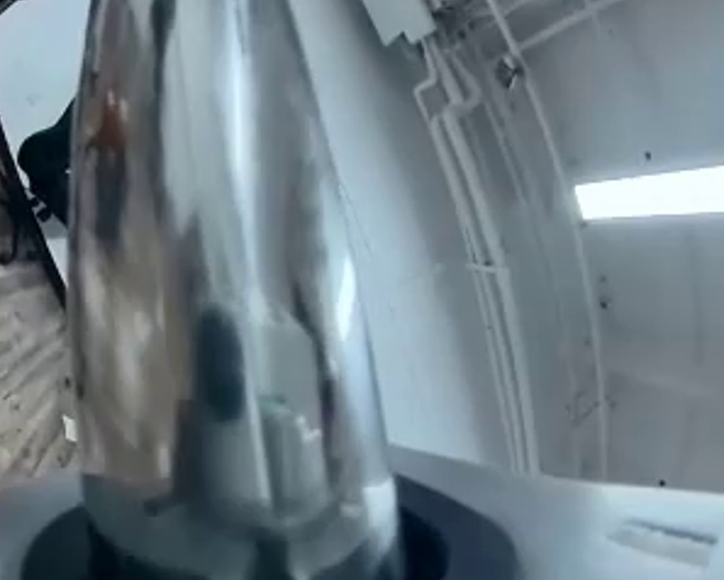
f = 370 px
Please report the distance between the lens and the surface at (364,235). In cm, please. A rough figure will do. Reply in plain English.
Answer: The surface at (364,235) appears at a camera distance of 276 centimetres.
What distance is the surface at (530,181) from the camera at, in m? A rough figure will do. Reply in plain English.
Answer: The z-distance from the camera to the surface at (530,181) is 2.72 metres.
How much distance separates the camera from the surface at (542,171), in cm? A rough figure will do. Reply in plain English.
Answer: The surface at (542,171) lies at roughly 277 centimetres from the camera.
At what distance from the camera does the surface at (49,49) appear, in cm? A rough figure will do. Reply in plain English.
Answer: The depth of the surface at (49,49) is 154 centimetres.
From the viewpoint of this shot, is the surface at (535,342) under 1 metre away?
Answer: No
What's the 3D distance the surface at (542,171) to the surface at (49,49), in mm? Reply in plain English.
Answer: The actual distance between the surface at (542,171) and the surface at (49,49) is close to 3632 millimetres.
